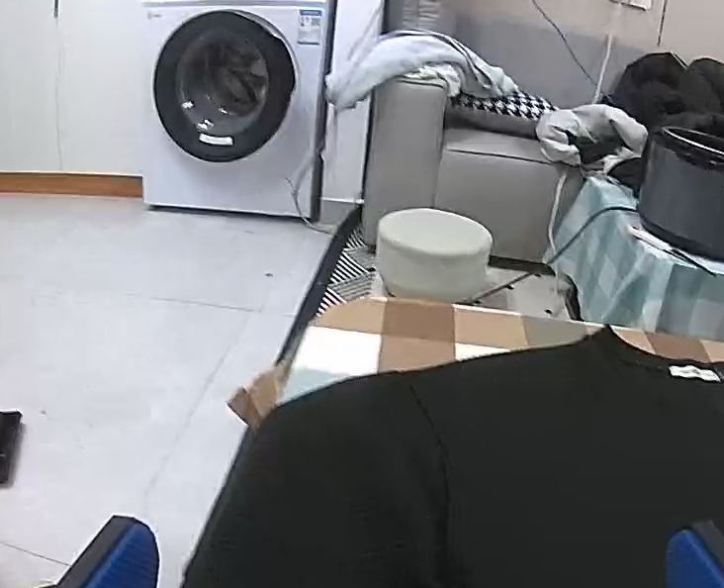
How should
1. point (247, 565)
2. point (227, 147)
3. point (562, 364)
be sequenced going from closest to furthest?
point (247, 565)
point (562, 364)
point (227, 147)

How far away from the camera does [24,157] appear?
260.7cm

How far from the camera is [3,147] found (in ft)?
8.54

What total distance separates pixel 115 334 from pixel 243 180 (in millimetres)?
933

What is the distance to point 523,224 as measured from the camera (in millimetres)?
1875

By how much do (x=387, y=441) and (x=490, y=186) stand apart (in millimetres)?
1493

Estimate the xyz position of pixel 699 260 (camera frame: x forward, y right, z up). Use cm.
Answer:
(118.7, 72.7, 8.6)

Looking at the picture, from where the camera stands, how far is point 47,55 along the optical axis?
2373 mm

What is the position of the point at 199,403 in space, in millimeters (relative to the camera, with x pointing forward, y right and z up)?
(1414, -391, -254)

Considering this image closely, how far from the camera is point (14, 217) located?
94.53 inches

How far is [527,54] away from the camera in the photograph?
8.398ft

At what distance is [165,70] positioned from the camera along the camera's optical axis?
2189 millimetres

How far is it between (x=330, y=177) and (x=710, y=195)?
4.929ft

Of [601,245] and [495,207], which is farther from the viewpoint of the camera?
[495,207]

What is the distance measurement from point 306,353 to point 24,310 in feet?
4.98

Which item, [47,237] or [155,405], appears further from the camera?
[47,237]

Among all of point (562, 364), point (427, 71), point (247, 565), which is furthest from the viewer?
point (427, 71)

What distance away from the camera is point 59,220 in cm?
237.3

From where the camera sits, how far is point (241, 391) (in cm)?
74.7

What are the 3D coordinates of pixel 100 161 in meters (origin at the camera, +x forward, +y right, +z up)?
(2.551, -1.179, 0.612)

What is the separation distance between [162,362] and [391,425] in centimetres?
119.7

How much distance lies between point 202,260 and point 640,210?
4.691 ft
